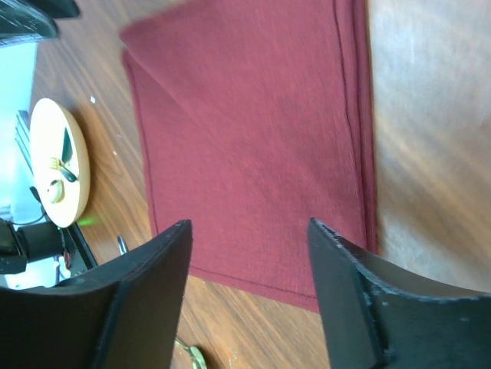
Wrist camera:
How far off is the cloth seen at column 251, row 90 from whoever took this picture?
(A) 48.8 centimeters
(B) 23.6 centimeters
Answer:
B
